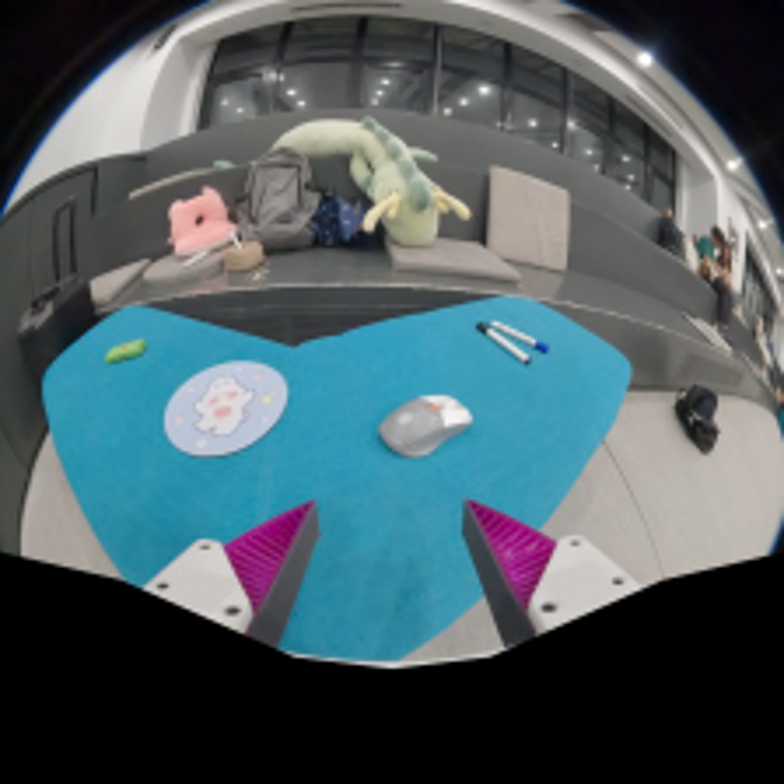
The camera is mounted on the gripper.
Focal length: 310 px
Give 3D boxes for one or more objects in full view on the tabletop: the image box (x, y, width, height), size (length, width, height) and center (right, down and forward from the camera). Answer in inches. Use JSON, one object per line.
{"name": "gray computer mouse", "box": [378, 396, 94, 62], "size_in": [4.4, 2.1, 1.7], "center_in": [1.7, 1.7, 14.7]}

